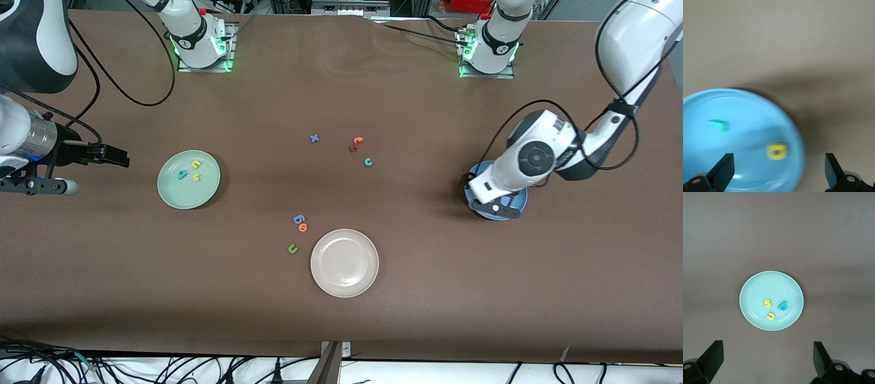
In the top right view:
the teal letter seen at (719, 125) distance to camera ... 22.3 cm
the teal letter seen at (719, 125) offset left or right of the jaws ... left 9.2 cm
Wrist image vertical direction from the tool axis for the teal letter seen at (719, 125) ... up
